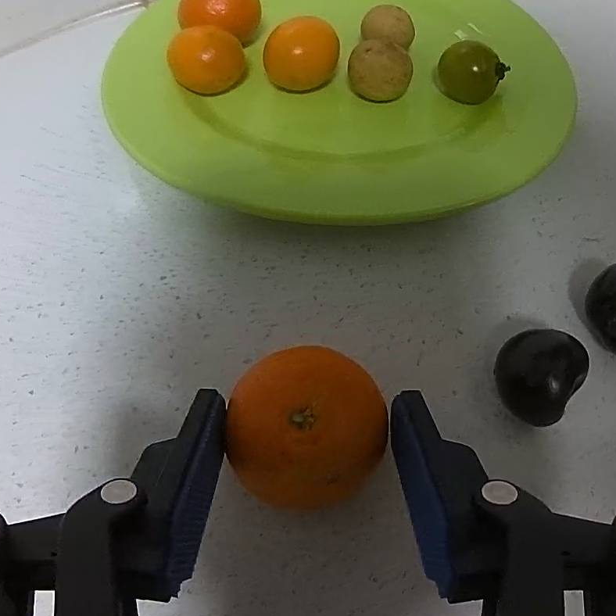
(1) A laser rangefinder at the camera fires one pulse that strikes both the orange @ 306,414 and the dull brown-green round fruit @ 381,69. Does the reflection off the orange @ 306,414 come back later?
[A] yes [B] no
Solution: B
(2) If a printer prints this photo starting from its bottom edge, which of the orange @ 306,414 or the dull brown-green round fruit @ 381,69 gets printed first?
[A] the dull brown-green round fruit [B] the orange
Solution: B
(3) If depth is the z coordinate along the optical axis, pointing away from the lens, is the depth of the orange @ 306,414 higher than that of the dull brown-green round fruit @ 381,69?
[A] yes [B] no
Solution: B
